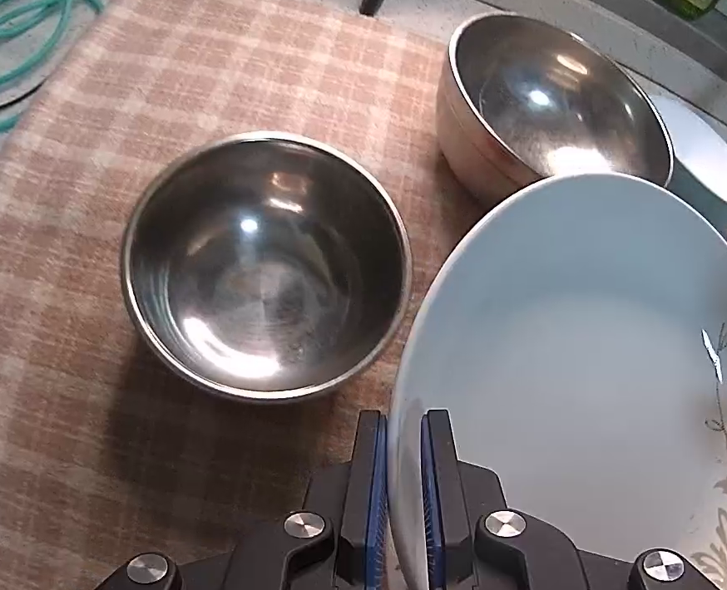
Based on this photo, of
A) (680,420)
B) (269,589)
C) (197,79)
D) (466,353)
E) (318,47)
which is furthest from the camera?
(318,47)

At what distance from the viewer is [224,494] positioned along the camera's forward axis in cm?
19.9

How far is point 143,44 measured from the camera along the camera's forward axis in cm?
27.9

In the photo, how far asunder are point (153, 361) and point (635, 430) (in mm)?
198

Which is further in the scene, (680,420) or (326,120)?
(326,120)

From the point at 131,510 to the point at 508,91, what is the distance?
29.7cm

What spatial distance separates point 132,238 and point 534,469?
0.160 meters

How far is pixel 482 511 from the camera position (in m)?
0.081

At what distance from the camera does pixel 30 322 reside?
0.204m

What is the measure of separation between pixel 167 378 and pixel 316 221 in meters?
0.096

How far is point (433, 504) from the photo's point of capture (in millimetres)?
86

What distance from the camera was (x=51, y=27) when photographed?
0.309 meters

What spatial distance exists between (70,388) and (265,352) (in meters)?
0.093

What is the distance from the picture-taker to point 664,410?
165mm

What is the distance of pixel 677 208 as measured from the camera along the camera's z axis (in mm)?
157

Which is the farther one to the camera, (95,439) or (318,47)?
(318,47)

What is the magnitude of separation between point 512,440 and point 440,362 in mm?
38

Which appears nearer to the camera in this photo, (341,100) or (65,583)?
(65,583)

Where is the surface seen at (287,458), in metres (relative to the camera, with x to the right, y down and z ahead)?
(-0.033, 0.070, 0.211)

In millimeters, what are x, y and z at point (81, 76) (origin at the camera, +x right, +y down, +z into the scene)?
(-174, -131, 258)

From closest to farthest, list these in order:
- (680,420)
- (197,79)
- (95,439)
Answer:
(680,420)
(95,439)
(197,79)

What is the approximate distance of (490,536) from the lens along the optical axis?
7.3 centimetres

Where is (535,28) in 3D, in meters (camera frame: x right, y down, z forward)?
(0.104, -0.166, 0.273)
